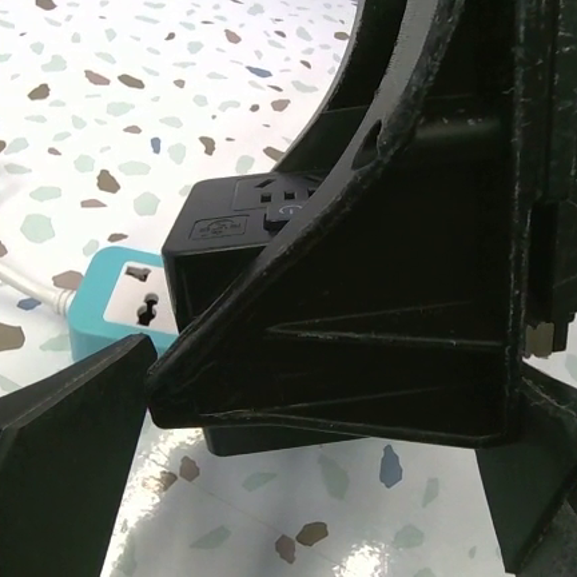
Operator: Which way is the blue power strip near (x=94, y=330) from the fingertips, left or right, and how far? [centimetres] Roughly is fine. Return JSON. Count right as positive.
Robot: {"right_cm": -9}
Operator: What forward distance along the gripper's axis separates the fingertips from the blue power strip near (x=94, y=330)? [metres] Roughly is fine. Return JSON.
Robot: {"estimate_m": 0.04}
